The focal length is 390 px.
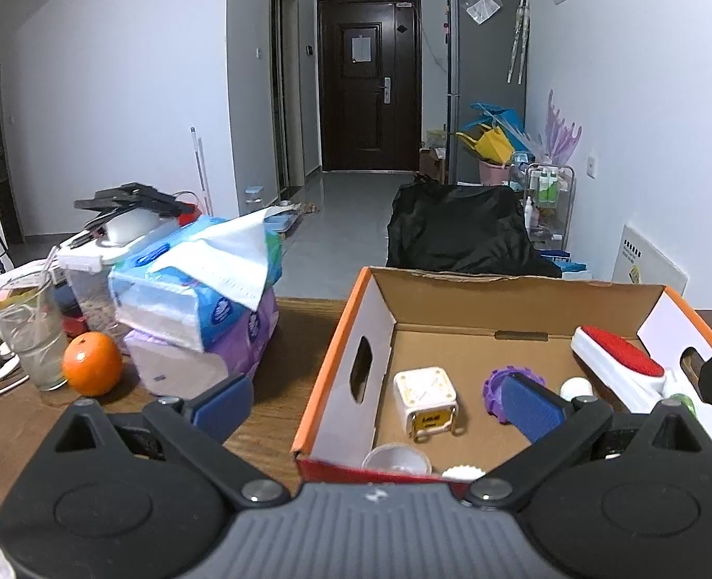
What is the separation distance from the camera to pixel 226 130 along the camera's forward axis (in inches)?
91.67

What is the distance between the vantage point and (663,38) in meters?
0.728

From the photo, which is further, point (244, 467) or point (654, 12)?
point (654, 12)

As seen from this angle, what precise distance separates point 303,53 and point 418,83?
4.285 feet

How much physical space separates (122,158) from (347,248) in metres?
1.865

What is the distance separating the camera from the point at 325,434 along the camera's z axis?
0.704 ft

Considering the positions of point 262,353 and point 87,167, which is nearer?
point 262,353

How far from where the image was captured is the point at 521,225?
4.232 ft

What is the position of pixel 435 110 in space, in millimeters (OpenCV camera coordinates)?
(874, -2007, 4018)

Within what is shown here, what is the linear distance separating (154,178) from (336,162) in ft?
7.942

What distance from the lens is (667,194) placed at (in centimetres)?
88.0

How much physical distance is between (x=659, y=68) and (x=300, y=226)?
8.148 feet

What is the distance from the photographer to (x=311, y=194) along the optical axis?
3633 mm

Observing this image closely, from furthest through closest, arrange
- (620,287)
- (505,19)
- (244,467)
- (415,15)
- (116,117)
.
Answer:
(415,15)
(116,117)
(505,19)
(620,287)
(244,467)

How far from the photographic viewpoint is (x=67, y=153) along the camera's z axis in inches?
97.88

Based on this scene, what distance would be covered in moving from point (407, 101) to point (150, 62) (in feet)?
9.281

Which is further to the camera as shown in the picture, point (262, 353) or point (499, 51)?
point (499, 51)

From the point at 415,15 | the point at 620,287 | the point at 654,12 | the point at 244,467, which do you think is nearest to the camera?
the point at 244,467

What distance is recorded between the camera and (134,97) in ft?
7.328

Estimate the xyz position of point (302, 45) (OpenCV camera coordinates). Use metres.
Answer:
(-0.591, -2.511, 3.472)

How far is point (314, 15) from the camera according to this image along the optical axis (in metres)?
3.643

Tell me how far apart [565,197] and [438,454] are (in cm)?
178.3

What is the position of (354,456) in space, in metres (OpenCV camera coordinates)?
(-0.002, 0.108, 0.238)
